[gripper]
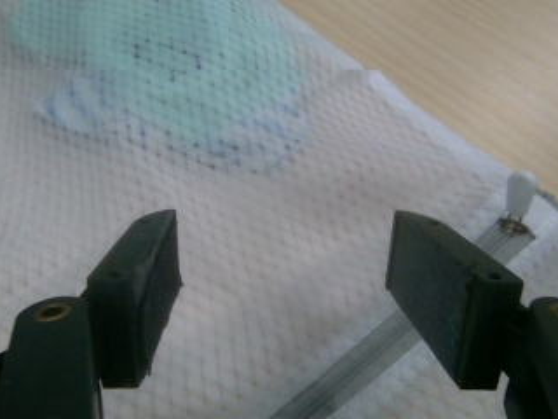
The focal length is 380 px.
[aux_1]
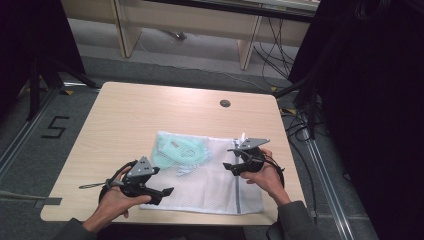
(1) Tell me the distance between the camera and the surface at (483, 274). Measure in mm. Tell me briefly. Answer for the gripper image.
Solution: Close to 74 mm.
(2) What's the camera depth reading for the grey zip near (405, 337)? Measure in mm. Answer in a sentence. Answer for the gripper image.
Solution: I'd say 155 mm.
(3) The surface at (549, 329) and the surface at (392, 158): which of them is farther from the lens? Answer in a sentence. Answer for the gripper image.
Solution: The surface at (392, 158), it's more distant.
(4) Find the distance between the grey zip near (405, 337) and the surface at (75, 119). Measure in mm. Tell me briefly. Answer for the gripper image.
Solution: 193 mm
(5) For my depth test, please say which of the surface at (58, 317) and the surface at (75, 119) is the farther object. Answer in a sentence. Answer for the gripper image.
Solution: The more distant is the surface at (75, 119).
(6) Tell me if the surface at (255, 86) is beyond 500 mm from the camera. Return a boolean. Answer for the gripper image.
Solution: False
